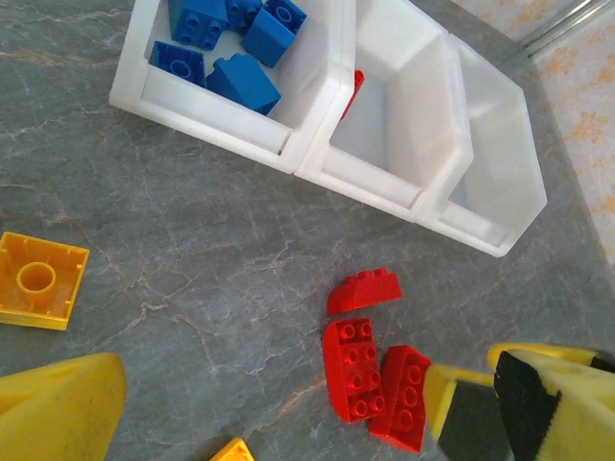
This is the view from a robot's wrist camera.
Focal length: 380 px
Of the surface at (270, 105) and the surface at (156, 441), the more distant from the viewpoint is the surface at (270, 105).
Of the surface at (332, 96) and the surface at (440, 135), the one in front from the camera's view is the surface at (332, 96).
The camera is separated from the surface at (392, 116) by 38 centimetres.
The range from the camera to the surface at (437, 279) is 35 centimetres.
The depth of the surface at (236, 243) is 25 centimetres.
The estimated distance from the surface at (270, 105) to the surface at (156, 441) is 22 centimetres.
